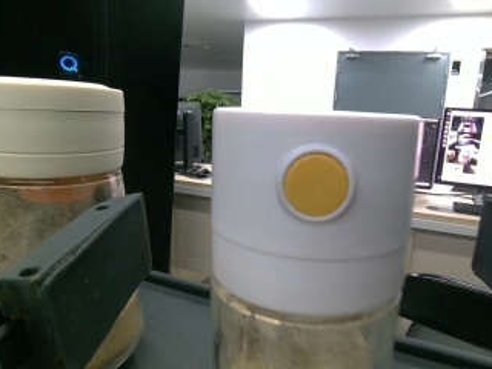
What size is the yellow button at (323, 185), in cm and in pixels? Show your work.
Actual span ≈ 1.6 cm
Edge pixels: (283, 185), (348, 185)
Apparent span = 348 − 283 = 65 px
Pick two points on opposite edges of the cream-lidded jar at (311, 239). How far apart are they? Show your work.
Actual span ≈ 5.7 cm
Edge pixels: (212, 237), (406, 242)
Apparent span = √((406 − 212)² + (242 − 237)²) = 194 px
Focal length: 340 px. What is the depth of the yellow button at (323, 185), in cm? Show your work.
Depth = focal length × actual span / apparent span = 340 × 1.6 / 65 = 8.4 cm
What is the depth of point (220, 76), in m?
3.753
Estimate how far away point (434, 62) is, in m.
2.865
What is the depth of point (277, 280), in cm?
8.7
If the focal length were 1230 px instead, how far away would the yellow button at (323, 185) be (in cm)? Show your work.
Depth = focal length × actual span / apparent span = 1230 × 1.6 / 65 = 30.3 cm
